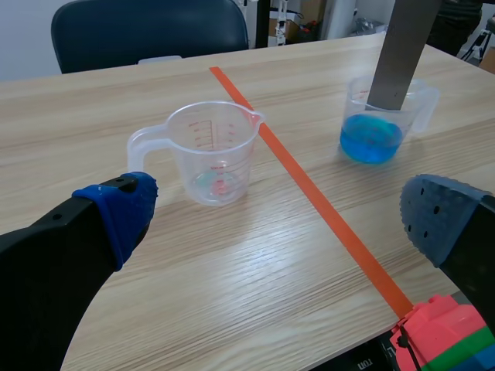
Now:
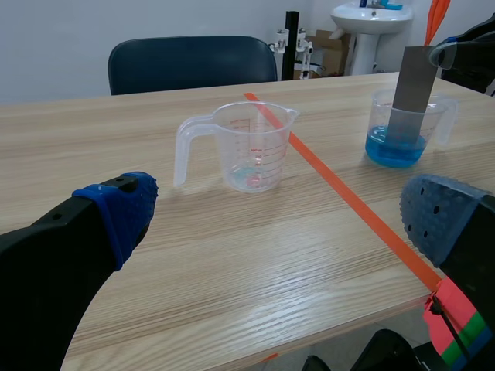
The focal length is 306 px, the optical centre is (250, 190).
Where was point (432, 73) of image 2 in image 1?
[413, 64]
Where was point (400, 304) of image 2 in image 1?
[368, 336]
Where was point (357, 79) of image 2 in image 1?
[334, 44]
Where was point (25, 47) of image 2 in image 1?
out of view
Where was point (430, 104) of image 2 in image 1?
[409, 93]
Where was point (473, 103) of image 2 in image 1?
[454, 74]
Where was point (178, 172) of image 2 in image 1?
hidden
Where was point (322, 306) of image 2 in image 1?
[289, 345]
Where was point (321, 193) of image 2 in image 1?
[291, 201]
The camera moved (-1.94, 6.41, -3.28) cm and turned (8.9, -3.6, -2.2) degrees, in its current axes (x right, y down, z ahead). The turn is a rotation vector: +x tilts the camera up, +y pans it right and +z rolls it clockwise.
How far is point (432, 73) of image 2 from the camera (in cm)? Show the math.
Match in image 1: (413, 64)
Lens distortion: small
Corrected for the turn = (413, 64) rotated by (-8.9, 3.6, 2.2) degrees = (434, 120)
Shift in y = 120 - 73 = 47 px
Pixels from centre = 120 - 190 = -70 px
Depth = (focal length * move down - pixels from centre * move ahead) / shift = (306 * 6.41 - (-70) * (-3.28)) / 47 = (1961.46 - 229.6) / 47 = 1731.86 / 47 = 36.8 cm
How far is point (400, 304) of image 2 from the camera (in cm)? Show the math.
Match in image 1: (368, 336)
Lens distortion: small
Corrected for the turn = (368, 336) rotated by (-8.9, 3.6, 2.2) degrees = (396, 411)
Shift in y = 411 - 304 = 107 px
Pixels from centre = 411 - 190 = 221 px
Depth = (focal length * move down - pixels from centre * move ahead) / shift = (306 * 6.41 - 221 * (-3.28)) / 107 = (1961.46 - (-724.88)) / 107 = 2686.34 / 107 = 25.1 cm
